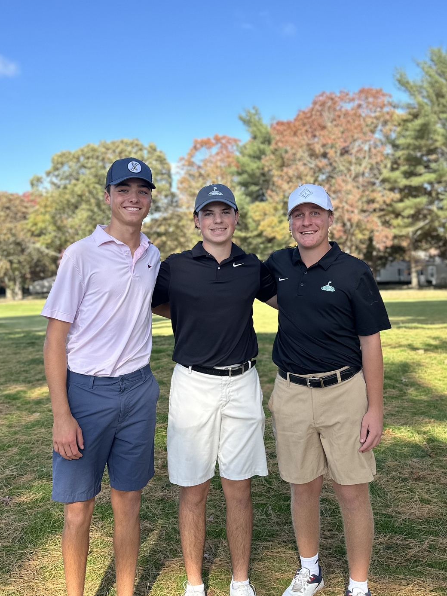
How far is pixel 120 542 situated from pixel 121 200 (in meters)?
1.73

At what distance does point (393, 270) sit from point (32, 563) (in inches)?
2612

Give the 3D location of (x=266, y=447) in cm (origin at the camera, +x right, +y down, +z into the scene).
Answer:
(44, 156, 564)

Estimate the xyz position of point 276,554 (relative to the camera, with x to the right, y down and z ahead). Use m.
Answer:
(0.34, 1.66, 3.51)

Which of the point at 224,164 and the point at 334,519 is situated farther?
the point at 224,164

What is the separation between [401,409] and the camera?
6.57 meters

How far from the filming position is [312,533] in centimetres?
305

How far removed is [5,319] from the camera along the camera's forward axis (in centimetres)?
2269

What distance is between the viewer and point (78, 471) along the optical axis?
2.55 m

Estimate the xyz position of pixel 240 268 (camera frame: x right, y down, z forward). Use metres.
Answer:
(0.09, -0.16, 2.90)

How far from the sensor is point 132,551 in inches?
109

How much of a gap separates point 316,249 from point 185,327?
81cm

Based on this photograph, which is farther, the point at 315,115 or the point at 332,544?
the point at 315,115

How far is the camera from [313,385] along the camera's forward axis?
286 cm

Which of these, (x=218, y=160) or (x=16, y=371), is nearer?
(x=16, y=371)

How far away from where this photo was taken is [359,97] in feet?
98.6

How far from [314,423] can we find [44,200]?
39.3 meters

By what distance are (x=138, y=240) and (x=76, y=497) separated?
50.8 inches

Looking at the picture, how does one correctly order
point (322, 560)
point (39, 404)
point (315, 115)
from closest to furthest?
point (322, 560)
point (39, 404)
point (315, 115)

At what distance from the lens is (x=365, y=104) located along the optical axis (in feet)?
98.5

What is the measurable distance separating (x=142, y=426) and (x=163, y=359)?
23.9ft

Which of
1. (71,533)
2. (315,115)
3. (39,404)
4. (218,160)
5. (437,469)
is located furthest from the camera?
(218,160)

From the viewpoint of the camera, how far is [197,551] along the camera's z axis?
2.92m
